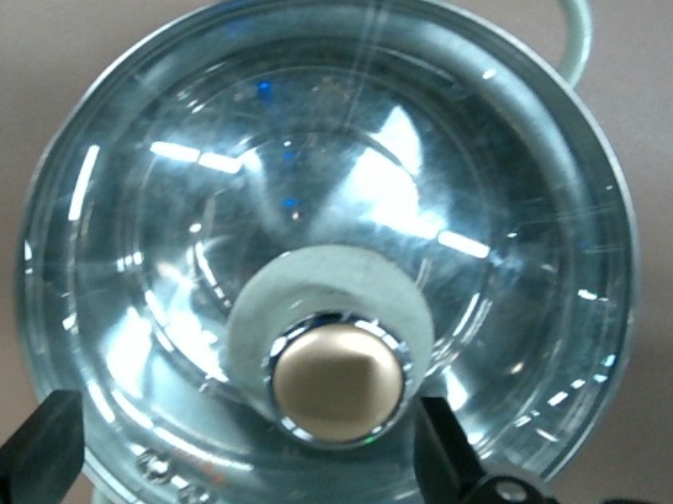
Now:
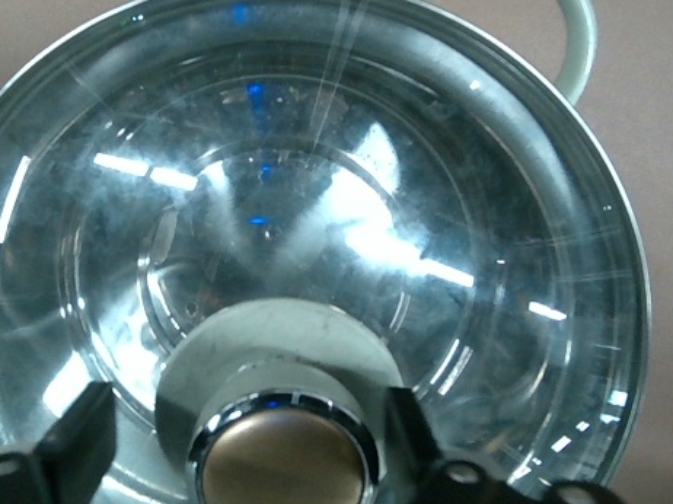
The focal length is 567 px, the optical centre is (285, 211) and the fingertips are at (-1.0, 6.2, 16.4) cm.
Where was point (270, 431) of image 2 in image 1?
[326, 344]
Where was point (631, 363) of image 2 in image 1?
[620, 326]
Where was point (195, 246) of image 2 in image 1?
[242, 222]
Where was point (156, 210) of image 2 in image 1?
[204, 190]
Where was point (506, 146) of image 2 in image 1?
[514, 123]
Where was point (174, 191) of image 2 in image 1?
[220, 174]
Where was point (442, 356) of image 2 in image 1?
[459, 310]
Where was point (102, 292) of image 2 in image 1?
[158, 261]
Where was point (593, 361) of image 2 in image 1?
[589, 326]
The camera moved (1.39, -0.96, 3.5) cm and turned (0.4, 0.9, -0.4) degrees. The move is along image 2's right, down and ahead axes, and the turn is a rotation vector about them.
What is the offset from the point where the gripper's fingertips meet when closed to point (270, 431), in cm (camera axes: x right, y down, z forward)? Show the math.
Same point in image 1: (326, 344)
Lens distortion: small
With the camera's turn undone = (326, 344) rotated by (-0.4, -0.9, 0.4) degrees = (316, 348)
Shift in y = 348 − 431 = -83 px
Pixels from centre = 348 − 211 = 137 px
Depth = (focal length × move down − pixels from centre × move ahead) / shift = (567 × (-0.96) − 137 × 3.5) / (-83) = (-544.32 − 479.5) / (-83) = -1023.82 / (-83) = 12.3 cm
Right of the camera = (x − centre x) × depth / focal length = (270 − 285) × 12.3 / 567 = -0.3 cm
Down from the camera = (y − centre y) × depth / focal length = (431 − 211) × 12.3 / 567 = 4.8 cm
From the fingertips = (right, down, depth) − fingertips = (-0.3, 4.8, 12.3) − (-1.0, 6.2, 16.4) = (0.7, -1.4, -4.1) cm
Between the fingers? maybe
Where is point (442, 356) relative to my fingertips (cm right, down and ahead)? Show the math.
Same point in image 1: (459, 310)
Lens distortion: small
With the camera's turn undone = (459, 310) rotated by (-0.4, -0.9, 0.4) degrees = (449, 315)
Shift in y = 315 − 356 = -41 px
Pixels from centre = 315 − 211 = 104 px
Depth = (focal length × move down − pixels from centre × move ahead) / shift = (567 × (-0.96) − 104 × 3.5) / (-41) = (-544.32 − 364) / (-41) = -908.32 / (-41) = 22.2 cm
Right of the camera = (x − centre x) × depth / focal length = (442 − 285) × 22.2 / 567 = 6.1 cm
Down from the camera = (y − centre y) × depth / focal length = (356 − 211) × 22.2 / 567 = 5.7 cm
From the fingertips = (right, down, depth) − fingertips = (6.1, 5.7, 22.2) − (-1.0, 6.2, 16.4) = (7.1, -0.5, 5.8) cm
Between the fingers? no
